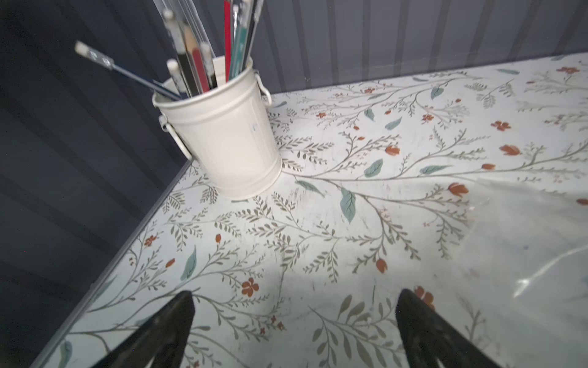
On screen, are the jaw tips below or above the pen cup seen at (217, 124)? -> below
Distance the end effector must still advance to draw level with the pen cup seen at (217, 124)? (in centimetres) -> 11.8 centimetres
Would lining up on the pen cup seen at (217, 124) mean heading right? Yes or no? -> no
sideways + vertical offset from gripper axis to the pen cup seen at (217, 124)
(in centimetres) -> left 6.6 centimetres; up 5.0 centimetres
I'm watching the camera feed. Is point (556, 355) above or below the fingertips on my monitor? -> below
